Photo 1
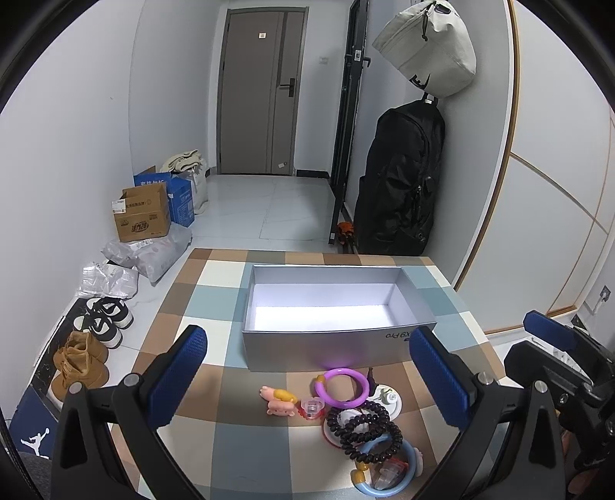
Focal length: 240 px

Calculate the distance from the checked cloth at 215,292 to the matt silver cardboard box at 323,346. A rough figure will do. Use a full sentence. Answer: In the real scene, the checked cloth at 215,292 and the matt silver cardboard box at 323,346 are separated by 0.2m, point to point.
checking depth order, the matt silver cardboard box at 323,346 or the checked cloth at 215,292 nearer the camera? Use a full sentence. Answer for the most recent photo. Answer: Looking at the matt silver cardboard box at 323,346 and the checked cloth at 215,292, what sits nearer the lens is the matt silver cardboard box.
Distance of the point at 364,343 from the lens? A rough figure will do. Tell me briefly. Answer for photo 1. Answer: The camera is separated from the point at 364,343 by 0.2m.
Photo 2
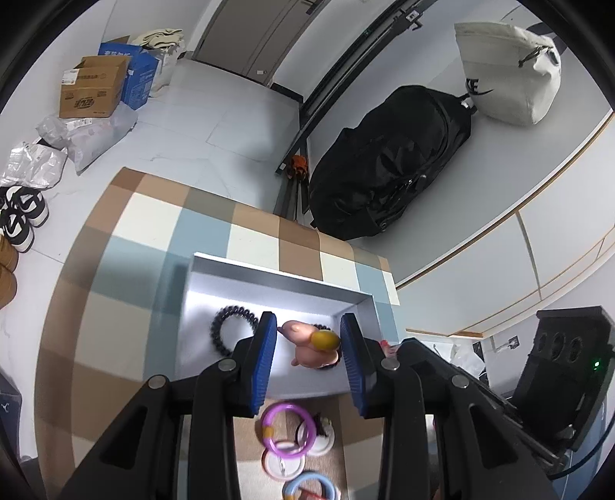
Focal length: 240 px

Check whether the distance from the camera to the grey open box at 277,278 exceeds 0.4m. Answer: no
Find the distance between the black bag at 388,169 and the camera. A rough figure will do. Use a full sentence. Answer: The black bag at 388,169 has a depth from the camera of 0.4m.
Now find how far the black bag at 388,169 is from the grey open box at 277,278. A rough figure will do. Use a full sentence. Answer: As the crow flies, the grey open box at 277,278 to the black bag at 388,169 is 0.4m.
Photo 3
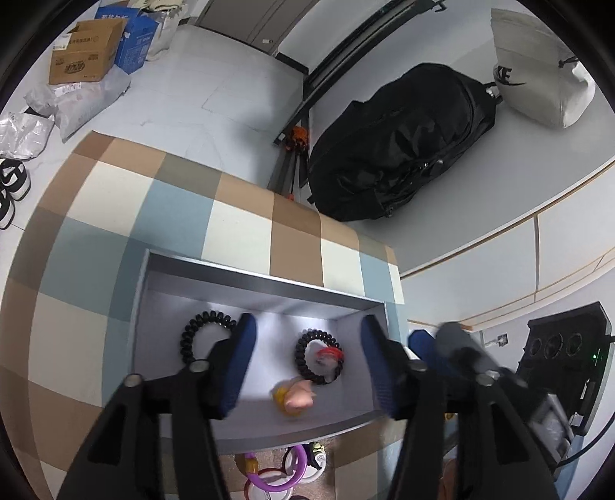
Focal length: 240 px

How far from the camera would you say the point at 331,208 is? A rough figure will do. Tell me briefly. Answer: The point at 331,208 is at a depth of 0.5m.
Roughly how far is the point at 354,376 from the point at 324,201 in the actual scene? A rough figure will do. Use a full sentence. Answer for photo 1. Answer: The direct distance between the point at 354,376 and the point at 324,201 works out to 1.8m.
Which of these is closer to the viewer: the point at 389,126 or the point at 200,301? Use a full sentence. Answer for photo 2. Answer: From the camera's viewpoint, the closer of the point at 389,126 and the point at 200,301 is the point at 200,301.
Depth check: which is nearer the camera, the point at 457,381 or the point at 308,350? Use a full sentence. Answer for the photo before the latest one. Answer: Between the point at 457,381 and the point at 308,350, the lens is nearest to the point at 457,381.
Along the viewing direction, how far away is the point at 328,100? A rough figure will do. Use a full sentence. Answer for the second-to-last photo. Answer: Looking through the camera, the point at 328,100 is about 0.8m away.
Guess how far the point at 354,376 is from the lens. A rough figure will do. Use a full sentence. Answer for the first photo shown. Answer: The distance from the camera to the point at 354,376 is 0.2m.
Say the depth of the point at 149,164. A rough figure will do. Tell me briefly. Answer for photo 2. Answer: The camera is separated from the point at 149,164 by 0.7m.
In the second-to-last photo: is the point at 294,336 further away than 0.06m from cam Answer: yes
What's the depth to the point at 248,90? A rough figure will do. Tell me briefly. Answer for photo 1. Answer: The point at 248,90 lies at roughly 1.9m from the camera.
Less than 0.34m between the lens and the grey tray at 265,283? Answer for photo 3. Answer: yes
